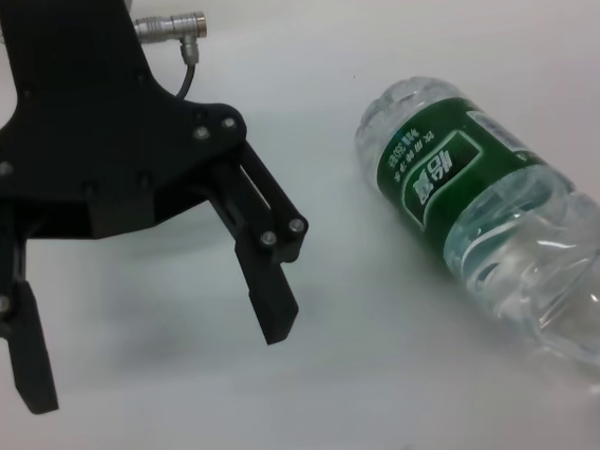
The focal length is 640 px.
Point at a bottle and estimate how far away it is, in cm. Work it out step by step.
Position in the image: (484, 237)
Edge pixels: (456, 276), (547, 163)
Size in pixels = √((547 - 456)² + (276 - 163)²) = 145 px
Real size ≈ 5.8 cm
Depth = focal length · real size / size in pixels = 640 · 5.8 / 145 = 25.6 cm
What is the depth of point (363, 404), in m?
0.261
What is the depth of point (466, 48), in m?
0.429
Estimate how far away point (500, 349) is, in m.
0.274
